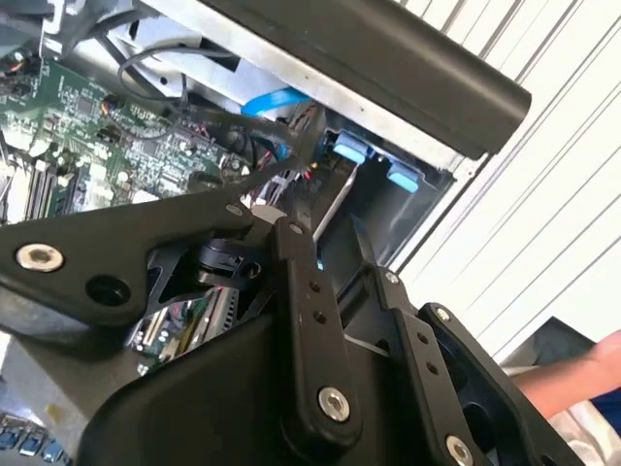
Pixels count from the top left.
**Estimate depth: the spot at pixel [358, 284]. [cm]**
12.7 cm

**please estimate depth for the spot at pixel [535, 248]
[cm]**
39.7 cm

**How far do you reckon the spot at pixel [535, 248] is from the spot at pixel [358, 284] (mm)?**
348 mm

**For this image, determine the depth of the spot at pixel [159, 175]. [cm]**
34.9 cm

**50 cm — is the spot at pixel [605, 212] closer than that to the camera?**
Yes

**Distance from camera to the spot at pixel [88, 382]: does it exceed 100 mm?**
No

